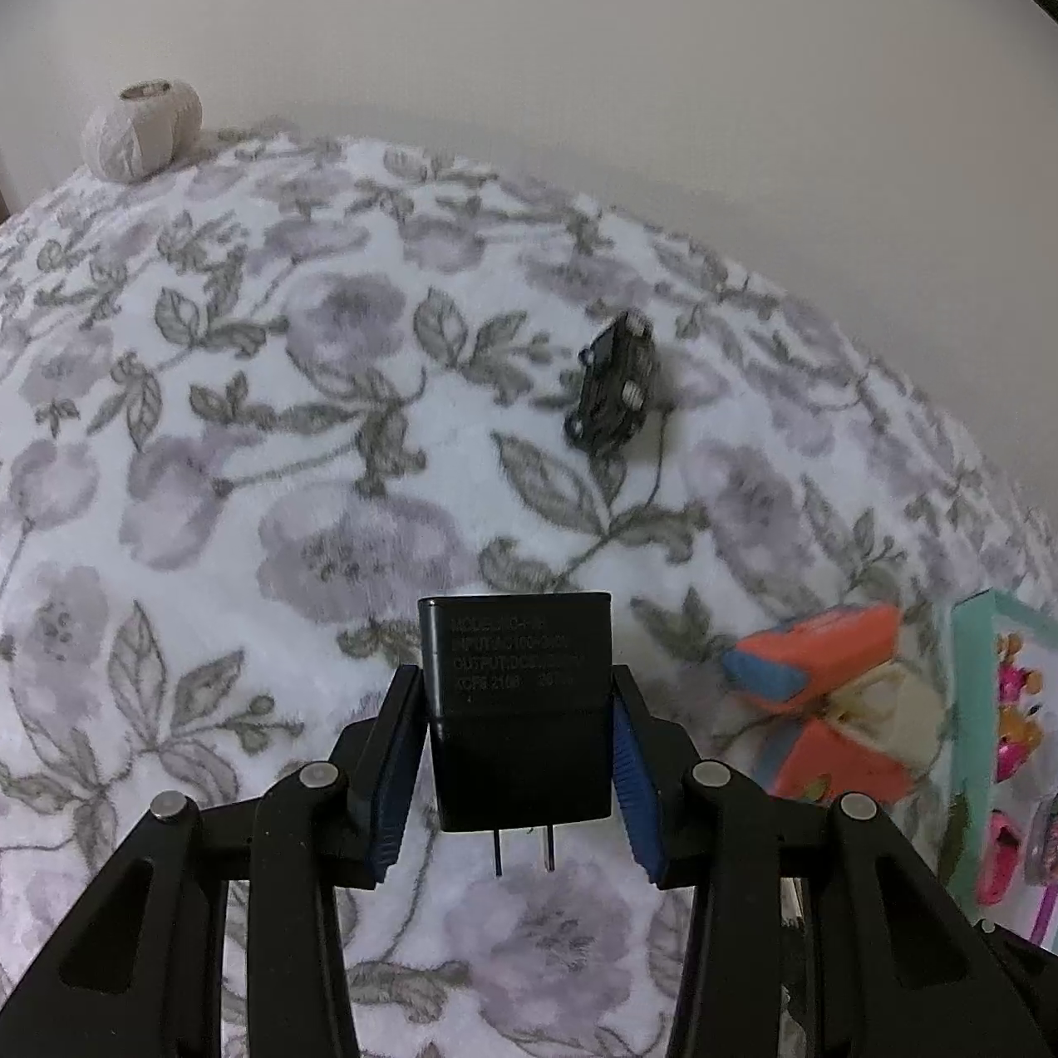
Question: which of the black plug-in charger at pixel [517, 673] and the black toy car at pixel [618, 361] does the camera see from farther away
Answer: the black toy car

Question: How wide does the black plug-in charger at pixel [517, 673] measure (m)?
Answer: about 0.038 meters

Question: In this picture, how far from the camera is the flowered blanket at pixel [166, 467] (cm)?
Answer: about 17.7 centimeters

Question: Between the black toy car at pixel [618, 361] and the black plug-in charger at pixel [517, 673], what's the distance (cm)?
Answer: about 14.5 centimeters

